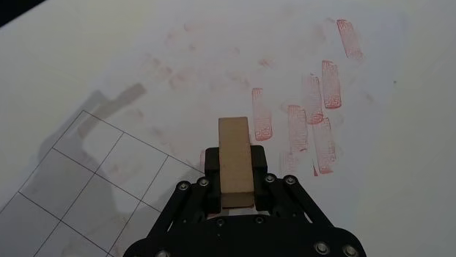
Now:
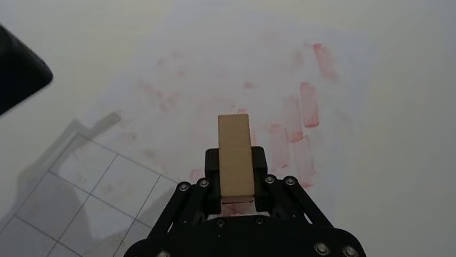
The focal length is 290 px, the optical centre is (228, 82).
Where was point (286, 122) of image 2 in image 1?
[305, 103]
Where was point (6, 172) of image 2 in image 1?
[10, 148]
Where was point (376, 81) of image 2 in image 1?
[406, 61]
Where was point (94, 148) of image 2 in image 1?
[100, 125]
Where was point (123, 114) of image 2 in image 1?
[130, 90]
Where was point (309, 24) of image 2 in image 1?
out of view
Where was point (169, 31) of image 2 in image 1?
[180, 5]
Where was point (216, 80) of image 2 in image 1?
[229, 56]
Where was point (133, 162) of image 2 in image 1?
[140, 141]
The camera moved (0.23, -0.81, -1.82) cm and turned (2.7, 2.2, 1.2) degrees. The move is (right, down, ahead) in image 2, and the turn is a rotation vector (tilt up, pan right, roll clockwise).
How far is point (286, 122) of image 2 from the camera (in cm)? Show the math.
Match in image 1: (305, 103)
Lens distortion: small
Corrected for the turn = (305, 103) rotated by (-2.7, -2.2, -1.2) degrees = (294, 115)
Disparity in x = 294 - 286 = 8 px, too small to triangulate
Estimated depth ≈ 23.4 cm
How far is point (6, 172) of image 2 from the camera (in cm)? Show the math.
Match in image 1: (10, 148)
Lens distortion: small
Corrected for the turn = (10, 148) rotated by (-2.7, -2.2, -1.2) degrees = (-9, 170)
Disparity in x = -9 - 6 = -15 px
Pixels from centre = -9 - 228 = -237 px
Depth = (focal length · move right - pixels from centre · move ahead) / disparity = (290 · 0.23 - (-237) · (-1.82)) / (-15) = (66.7 - 431.34) / (-15) = -364.64 / (-15) = 24.3 cm
